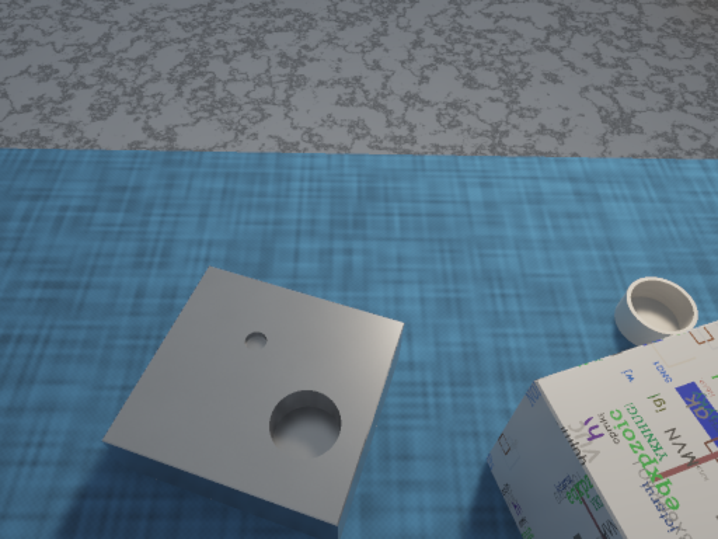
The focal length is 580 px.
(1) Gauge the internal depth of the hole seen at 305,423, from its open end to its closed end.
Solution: Roughly 0.6 inches.
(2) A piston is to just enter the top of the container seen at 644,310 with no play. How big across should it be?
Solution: Roughly 1.1 inches.
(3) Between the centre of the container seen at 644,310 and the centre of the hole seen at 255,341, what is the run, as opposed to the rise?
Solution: Roughly 7.5 inches.
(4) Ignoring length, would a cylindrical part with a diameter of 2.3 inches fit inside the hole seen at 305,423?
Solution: No.
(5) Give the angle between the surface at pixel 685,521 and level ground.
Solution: Roughly 0 degrees.
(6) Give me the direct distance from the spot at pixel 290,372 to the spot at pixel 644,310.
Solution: Roughly 7.2 inches.
